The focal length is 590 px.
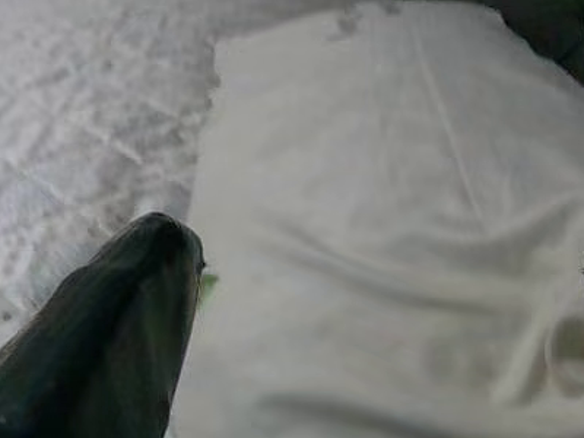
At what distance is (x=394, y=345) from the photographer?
10.24 inches

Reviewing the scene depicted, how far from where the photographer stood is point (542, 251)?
0.852 feet

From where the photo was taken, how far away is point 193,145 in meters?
0.69

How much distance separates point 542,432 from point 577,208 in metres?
0.10

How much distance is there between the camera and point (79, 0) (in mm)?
1152

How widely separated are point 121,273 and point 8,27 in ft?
3.51

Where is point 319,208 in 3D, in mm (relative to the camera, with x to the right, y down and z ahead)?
(15, -6, 321)

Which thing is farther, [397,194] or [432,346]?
[397,194]

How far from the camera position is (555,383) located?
238 millimetres

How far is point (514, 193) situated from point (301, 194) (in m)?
0.12

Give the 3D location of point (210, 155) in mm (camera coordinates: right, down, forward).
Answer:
(-59, -47, 447)

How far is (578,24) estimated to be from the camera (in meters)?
0.51

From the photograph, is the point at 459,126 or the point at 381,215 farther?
the point at 459,126

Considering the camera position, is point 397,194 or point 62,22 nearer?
point 397,194

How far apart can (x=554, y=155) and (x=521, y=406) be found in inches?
5.60

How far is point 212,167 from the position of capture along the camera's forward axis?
0.43m

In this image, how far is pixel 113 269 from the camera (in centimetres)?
7.8

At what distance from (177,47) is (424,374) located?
0.81 metres

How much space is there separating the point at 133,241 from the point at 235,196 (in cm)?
28.9

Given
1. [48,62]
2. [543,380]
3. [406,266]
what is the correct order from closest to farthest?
[543,380]
[406,266]
[48,62]

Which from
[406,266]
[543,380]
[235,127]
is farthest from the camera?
[235,127]

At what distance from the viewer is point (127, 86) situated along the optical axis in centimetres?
81.8

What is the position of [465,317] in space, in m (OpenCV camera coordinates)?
(0.077, 0.044, 0.259)
